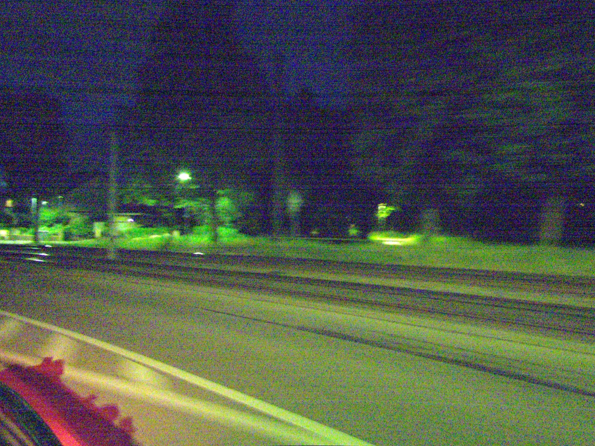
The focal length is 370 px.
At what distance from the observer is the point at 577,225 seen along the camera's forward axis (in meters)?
22.3

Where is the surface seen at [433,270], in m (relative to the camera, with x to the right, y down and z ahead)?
(4.45, 1.49, 11.93)

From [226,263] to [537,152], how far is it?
43.4 ft

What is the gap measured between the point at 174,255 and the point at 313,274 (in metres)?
10.4

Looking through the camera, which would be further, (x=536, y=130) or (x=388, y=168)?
(x=388, y=168)

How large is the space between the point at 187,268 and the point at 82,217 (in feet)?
156

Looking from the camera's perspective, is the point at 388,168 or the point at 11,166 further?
the point at 11,166

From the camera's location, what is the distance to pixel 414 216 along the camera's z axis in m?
46.7

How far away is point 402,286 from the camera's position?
9.78 metres

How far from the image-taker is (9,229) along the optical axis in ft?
176

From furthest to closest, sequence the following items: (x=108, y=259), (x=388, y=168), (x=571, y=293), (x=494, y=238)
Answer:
(x=494, y=238) → (x=108, y=259) → (x=388, y=168) → (x=571, y=293)

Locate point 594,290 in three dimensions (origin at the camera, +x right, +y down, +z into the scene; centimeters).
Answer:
(671, 149, 809)

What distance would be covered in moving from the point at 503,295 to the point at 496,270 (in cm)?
395

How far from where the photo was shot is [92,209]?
2257 inches

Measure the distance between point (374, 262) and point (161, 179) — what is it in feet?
52.4

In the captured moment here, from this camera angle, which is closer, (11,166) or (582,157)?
(582,157)

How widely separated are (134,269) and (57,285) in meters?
4.85

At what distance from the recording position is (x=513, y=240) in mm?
24121

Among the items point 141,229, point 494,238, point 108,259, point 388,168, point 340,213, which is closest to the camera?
point 388,168

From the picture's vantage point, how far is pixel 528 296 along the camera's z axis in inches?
321

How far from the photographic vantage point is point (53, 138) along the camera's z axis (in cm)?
3256

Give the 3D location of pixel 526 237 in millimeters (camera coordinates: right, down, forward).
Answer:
(15216, 946, 24025)

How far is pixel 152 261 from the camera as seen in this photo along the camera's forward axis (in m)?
18.6
